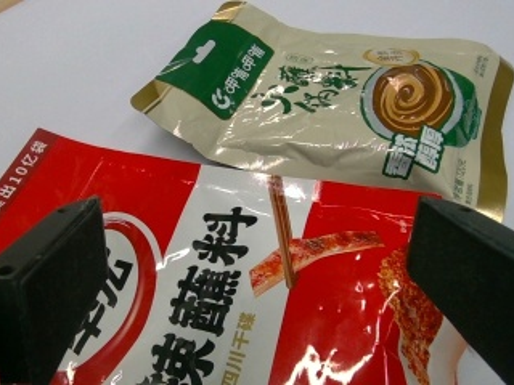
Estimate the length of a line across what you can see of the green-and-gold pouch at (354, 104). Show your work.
Actual size ≈ 17.5 cm
Opposite edges: (165, 66), (501, 134)
Size in the image = √((501 - 165)² + (134 - 66)²) = 343 px
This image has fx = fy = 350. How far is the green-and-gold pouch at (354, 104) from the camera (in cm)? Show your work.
Distance from the camera = focal length · actual size / size in the image = 350 · 17.5 / 343 = 17.9 cm
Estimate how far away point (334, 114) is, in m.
0.173
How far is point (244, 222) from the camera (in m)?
0.152
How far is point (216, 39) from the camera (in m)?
0.218
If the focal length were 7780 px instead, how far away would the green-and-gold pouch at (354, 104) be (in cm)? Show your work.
Distance from the camera = focal length · actual size / size in the image = 7780 · 17.5 / 343 = 396.9 cm
